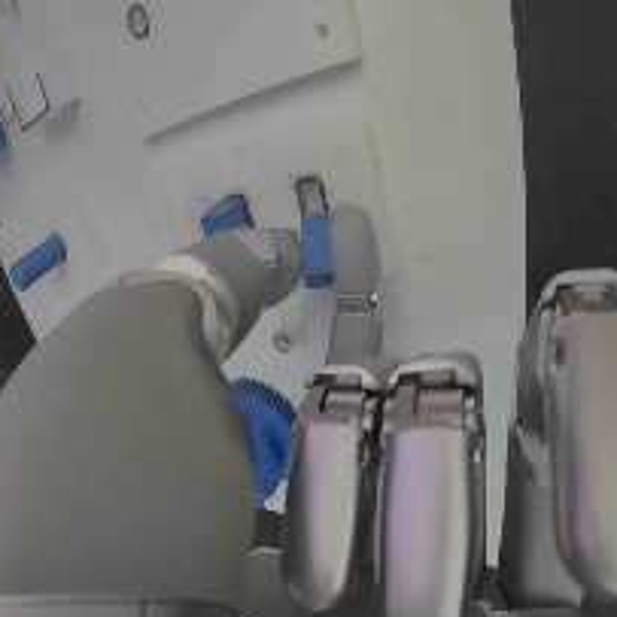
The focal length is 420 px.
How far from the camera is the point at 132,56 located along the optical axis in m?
0.157

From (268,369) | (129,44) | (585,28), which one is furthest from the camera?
(268,369)

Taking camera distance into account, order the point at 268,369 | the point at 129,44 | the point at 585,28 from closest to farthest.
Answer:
the point at 585,28 → the point at 129,44 → the point at 268,369

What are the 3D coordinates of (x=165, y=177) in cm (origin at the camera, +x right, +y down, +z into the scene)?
(-6.5, -4.9, 17.9)

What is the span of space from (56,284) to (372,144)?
0.774 feet

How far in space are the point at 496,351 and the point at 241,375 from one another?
13.8 cm

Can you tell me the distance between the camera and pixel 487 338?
0.157 metres

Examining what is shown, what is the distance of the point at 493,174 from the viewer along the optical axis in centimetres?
12.9

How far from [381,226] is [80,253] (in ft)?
0.614

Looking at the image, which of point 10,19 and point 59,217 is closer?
point 10,19

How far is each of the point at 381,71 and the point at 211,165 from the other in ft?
0.251

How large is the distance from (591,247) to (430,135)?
0.066m

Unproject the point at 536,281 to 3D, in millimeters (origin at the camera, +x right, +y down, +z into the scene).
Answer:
(85, -8, 141)

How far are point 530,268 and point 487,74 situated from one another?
0.191ft

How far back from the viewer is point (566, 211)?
127mm

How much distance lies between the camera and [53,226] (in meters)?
0.232

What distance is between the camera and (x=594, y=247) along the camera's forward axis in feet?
0.420

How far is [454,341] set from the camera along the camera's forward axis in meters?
0.163

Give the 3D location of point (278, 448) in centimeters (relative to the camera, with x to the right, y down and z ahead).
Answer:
(-1.6, 6.2, 22.4)

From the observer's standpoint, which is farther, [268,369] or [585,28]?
[268,369]

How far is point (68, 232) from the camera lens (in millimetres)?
227

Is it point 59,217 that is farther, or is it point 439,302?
point 59,217

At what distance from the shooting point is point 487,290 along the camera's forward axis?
148 mm
